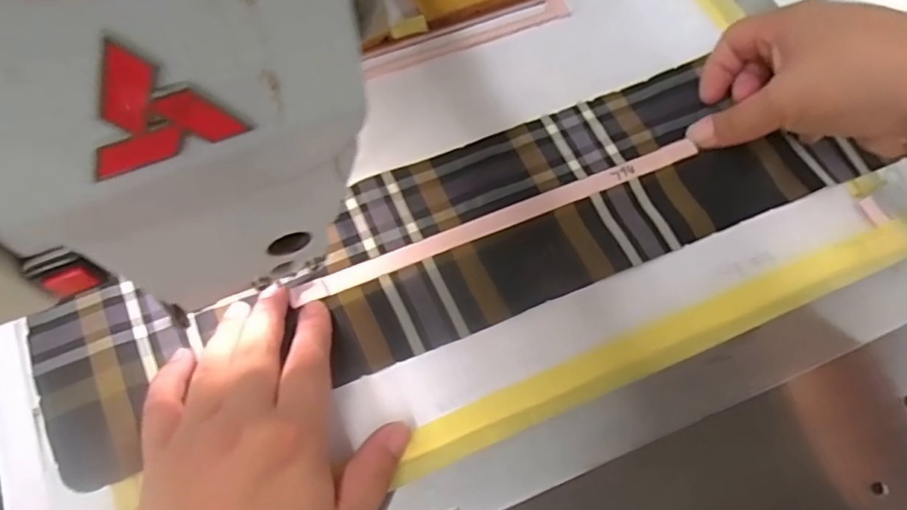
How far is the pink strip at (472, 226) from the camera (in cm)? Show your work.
Endpoints: (290, 301), (695, 146)
Real size ≈ 26.1 cm
Apparent size = sqrt((695 - 290)^2 + (301 - 146)^2) = 434 px
Focal length ≈ 570 px
Depth = focal length * real size / apparent size = 570 * 26.1 / 434 = 34.3 cm
